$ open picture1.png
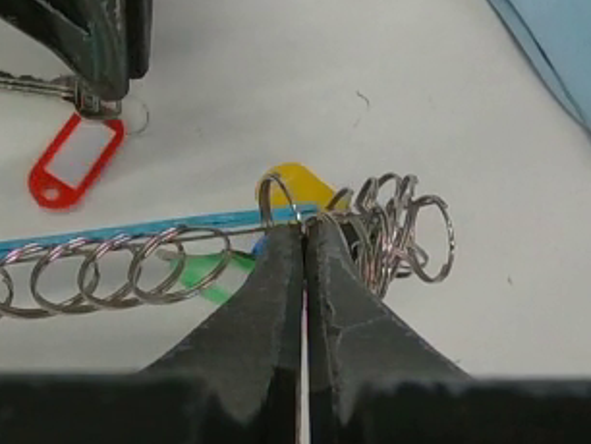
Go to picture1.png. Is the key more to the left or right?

Left.

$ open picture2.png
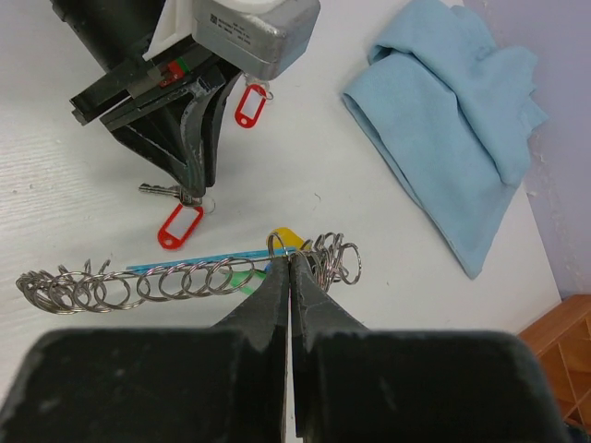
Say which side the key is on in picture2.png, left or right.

Left.

